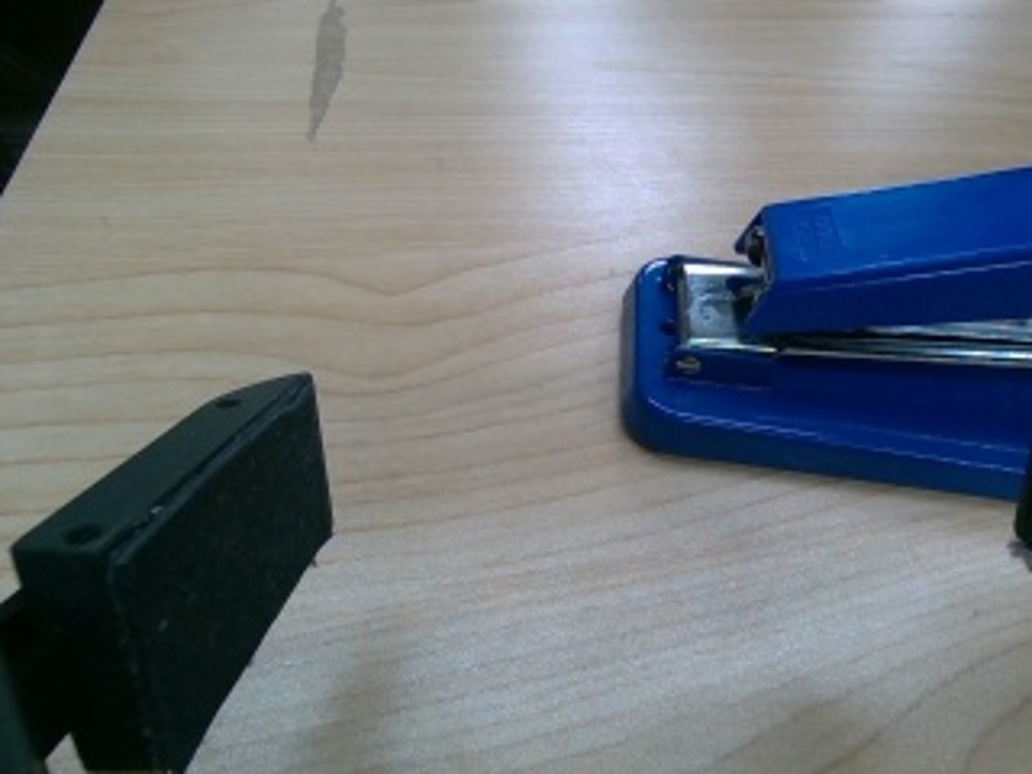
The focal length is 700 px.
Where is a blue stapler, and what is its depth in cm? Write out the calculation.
Location: (853, 356)
Edges: (938, 183), (983, 493)
Size in pixels = sqrt((983 - 938)^2 + (493 - 183)^2) = 313 px
True size ≈ 6.1 cm
Depth = focal length * true size / size in pixels = 700 * 6.1 / 313 = 13.6 cm
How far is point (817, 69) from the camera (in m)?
0.256
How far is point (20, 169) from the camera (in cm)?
17.6
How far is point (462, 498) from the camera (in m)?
0.130
